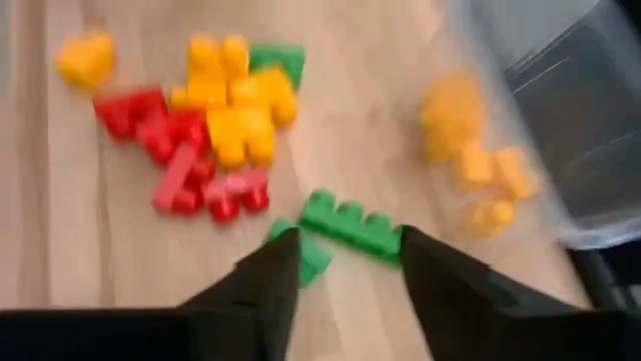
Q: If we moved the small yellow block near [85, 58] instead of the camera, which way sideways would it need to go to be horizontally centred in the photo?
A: Right.
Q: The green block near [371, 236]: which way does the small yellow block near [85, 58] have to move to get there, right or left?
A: Right.
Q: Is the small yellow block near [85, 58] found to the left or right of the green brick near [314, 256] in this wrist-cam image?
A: Left.
